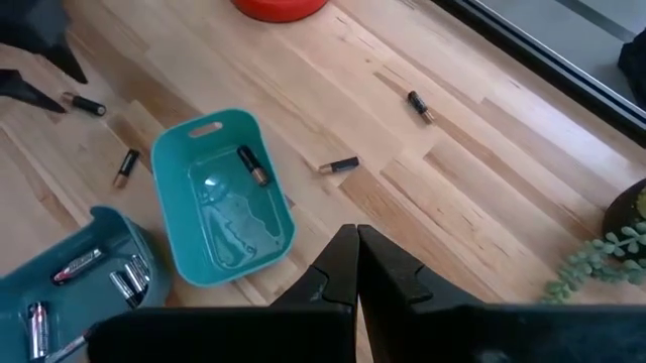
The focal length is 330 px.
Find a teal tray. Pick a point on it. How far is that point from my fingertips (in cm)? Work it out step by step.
Where the fingertips would meet: pixel (360, 239), depth ≈ 10.9 cm
Teal tray: pixel (219, 197), depth ≈ 35.0 cm
Forward = object depth − fingertip depth = 35.0 − 10.9 = 24.1 cm
Right of the fingertips ≈ -12.7 cm
Down from the fingertips ≈ -0.4 cm
Distance = √(forward² + right² + down²) = √(24.1² + (-12.7)² + (-0.4)²) = 27.2 cm
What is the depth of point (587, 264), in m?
0.307
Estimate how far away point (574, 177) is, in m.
0.357
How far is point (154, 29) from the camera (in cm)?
42.1
